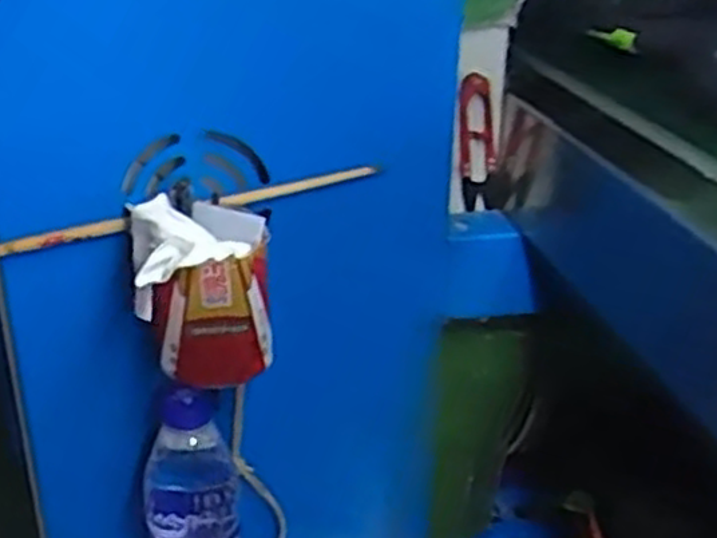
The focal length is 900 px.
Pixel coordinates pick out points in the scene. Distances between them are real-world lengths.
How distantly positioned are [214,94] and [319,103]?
0.363 ft

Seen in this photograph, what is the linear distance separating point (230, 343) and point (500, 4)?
25.6 centimetres

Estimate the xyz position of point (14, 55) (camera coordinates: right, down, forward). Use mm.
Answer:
(-326, -203, 801)

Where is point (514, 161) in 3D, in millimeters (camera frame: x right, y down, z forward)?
(93, -68, 588)

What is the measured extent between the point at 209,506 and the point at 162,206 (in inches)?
8.58

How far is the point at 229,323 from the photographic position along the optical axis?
491 millimetres

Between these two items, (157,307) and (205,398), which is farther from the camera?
(205,398)

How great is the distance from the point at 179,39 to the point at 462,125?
273mm

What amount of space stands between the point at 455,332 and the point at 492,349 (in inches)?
1.12

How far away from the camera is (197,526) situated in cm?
59.1

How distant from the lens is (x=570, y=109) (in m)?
0.575

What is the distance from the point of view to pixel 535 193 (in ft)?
1.930

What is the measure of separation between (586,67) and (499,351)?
20.4 cm

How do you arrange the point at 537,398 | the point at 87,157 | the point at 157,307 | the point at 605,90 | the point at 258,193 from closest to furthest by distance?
1. the point at 157,307
2. the point at 258,193
3. the point at 605,90
4. the point at 537,398
5. the point at 87,157

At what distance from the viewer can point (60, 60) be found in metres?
0.801

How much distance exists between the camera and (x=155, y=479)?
1.927 ft

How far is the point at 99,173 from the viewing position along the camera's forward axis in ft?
2.881

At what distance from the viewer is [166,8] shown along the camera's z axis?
70.6 centimetres

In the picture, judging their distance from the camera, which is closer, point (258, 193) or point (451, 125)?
point (258, 193)

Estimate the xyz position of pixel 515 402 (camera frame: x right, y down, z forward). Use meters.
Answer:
(0.109, 0.096, 0.695)

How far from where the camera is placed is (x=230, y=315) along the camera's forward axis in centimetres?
48.9

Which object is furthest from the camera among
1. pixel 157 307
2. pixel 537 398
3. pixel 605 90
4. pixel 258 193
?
pixel 537 398

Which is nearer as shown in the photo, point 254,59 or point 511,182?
point 511,182
